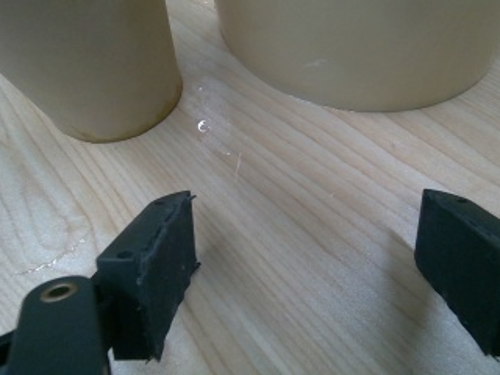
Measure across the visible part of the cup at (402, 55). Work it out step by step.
True size ≈ 10.3 cm
Edges: (236, 55), (496, 55)
Size in the image = 496 − 236 = 260 px
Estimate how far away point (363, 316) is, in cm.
9.7
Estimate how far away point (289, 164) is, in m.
0.123
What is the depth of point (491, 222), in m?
0.070
